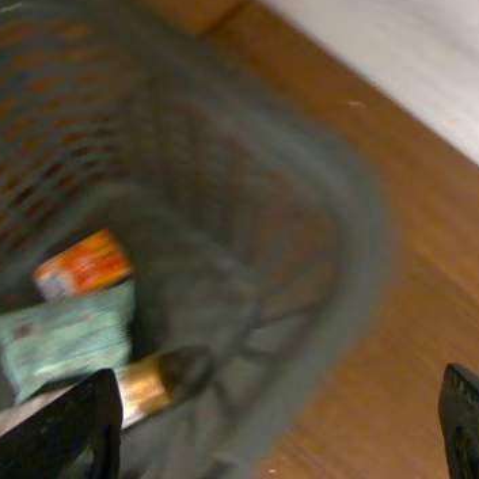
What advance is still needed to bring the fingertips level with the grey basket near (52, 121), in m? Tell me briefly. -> 0.283 m ahead.
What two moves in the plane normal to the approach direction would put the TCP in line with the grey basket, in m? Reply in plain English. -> Needs 0.185 m to the left and 0.000 m up to point at the grey basket.
